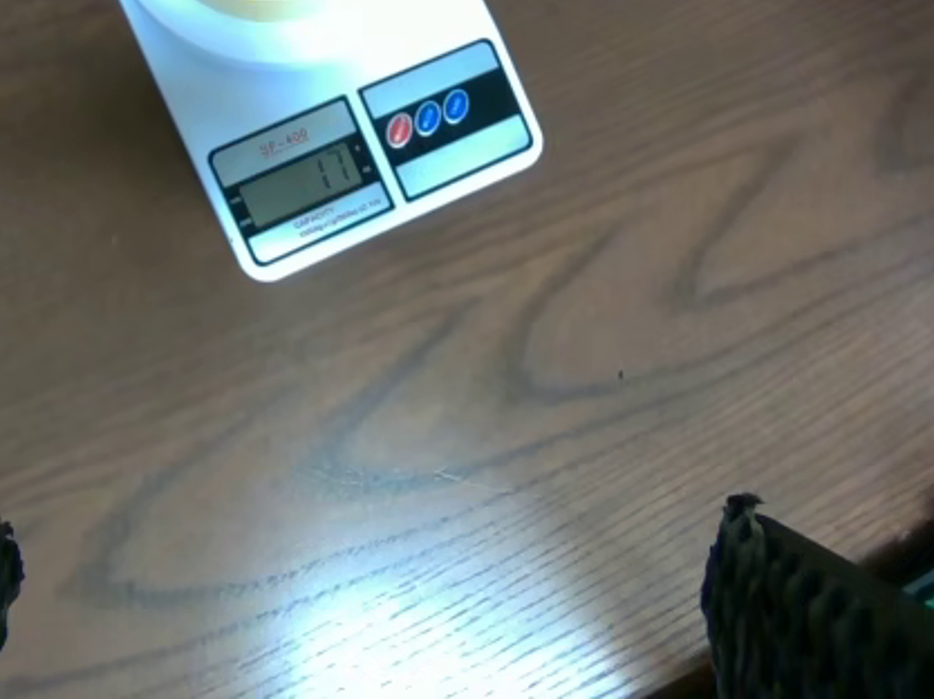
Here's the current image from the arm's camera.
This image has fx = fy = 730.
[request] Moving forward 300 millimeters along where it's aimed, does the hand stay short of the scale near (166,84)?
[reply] No.
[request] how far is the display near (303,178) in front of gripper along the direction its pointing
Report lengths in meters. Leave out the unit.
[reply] 0.242
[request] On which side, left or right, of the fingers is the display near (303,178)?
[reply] left
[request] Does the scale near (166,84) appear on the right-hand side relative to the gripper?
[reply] No.
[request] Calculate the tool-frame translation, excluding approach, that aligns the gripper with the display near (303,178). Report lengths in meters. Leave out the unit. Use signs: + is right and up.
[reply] [-0.029, -0.022]
